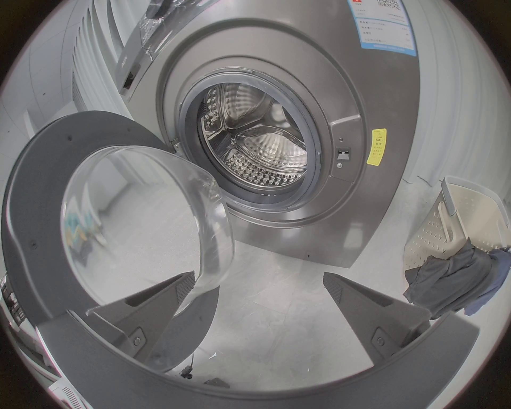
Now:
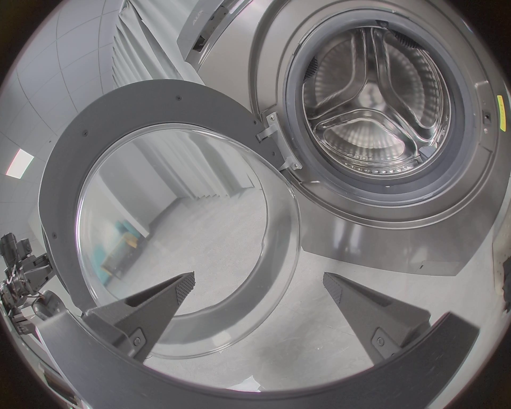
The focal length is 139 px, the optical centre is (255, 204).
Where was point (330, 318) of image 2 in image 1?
[241, 289]
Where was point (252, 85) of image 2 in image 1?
[162, 123]
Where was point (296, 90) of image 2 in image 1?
[186, 133]
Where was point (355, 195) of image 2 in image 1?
[236, 202]
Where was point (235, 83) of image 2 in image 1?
[152, 119]
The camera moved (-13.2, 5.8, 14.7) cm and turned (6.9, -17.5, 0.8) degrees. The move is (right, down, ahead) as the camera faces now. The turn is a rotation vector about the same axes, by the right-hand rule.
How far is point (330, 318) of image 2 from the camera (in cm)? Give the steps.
In image 1: (241, 289)
Lens distortion: too large to triangulate
Depth by eye ≈ 32.3 cm
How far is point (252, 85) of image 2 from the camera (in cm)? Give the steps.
In image 1: (162, 123)
Lens distortion: too large to triangulate
Depth by eye ≈ 20.6 cm
